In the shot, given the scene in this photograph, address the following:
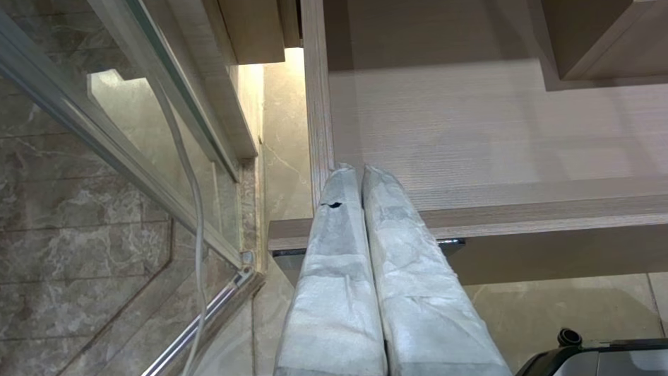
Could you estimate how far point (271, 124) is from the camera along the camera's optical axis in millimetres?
769

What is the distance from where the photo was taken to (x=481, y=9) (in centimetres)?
52.3

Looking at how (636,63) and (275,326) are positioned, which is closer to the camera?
(636,63)

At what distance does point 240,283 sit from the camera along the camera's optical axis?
0.630 meters

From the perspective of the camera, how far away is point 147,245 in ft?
2.205

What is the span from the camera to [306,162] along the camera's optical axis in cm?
74.3

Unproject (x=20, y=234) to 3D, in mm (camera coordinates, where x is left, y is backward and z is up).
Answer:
(479, -671, -71)

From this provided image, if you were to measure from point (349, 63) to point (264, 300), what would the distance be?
1.195 ft

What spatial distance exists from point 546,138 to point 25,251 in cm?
72.3

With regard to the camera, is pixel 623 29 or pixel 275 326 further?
pixel 275 326

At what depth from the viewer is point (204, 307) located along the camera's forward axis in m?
0.629

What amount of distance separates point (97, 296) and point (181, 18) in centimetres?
44.0

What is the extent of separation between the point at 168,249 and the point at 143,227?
0.054 metres

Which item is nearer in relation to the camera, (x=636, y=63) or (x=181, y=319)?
(x=636, y=63)

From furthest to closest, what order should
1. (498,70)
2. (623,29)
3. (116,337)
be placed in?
1. (116,337)
2. (498,70)
3. (623,29)

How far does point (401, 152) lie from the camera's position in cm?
46.8

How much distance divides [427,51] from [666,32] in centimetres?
21.7

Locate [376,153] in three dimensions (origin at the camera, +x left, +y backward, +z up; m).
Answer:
(-0.043, -0.466, 0.034)

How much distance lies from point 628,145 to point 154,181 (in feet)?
1.508

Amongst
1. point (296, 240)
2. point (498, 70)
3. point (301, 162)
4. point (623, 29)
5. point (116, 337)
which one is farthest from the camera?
point (301, 162)

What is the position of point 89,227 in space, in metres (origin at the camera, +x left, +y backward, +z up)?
(0.374, -0.677, -0.060)

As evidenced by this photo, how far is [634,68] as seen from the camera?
48.2cm

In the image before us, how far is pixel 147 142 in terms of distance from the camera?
1.090 ft
